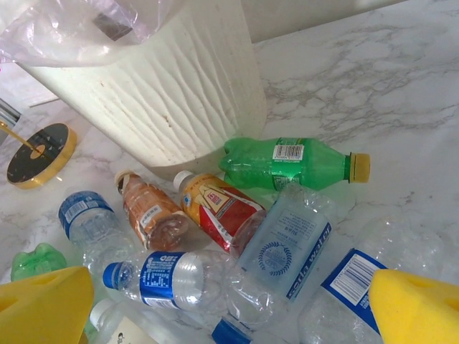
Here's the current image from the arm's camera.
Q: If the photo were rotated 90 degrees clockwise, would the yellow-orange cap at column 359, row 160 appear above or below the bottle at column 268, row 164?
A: below
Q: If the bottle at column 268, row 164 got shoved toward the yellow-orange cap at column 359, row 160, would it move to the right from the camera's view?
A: yes
